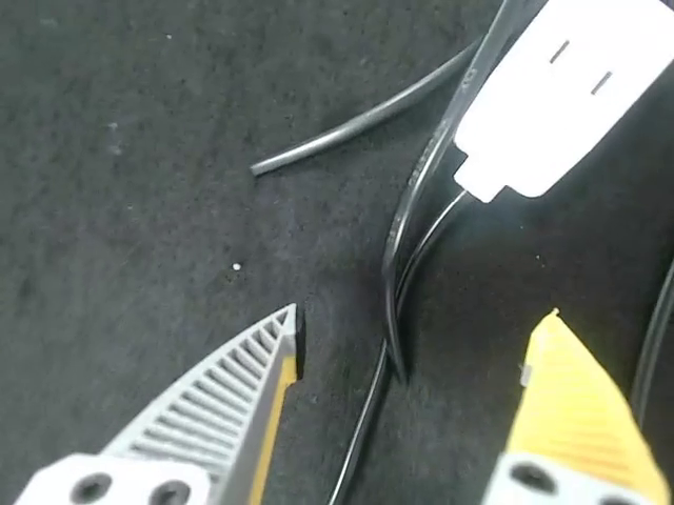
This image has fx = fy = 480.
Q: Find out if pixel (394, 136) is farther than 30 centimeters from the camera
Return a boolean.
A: false
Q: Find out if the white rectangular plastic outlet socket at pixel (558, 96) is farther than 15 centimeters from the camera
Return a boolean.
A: false
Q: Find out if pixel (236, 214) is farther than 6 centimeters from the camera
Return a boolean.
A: true
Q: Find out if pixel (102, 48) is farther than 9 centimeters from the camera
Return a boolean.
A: true
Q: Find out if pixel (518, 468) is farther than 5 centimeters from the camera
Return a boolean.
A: true
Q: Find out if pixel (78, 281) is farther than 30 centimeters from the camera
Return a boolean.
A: false
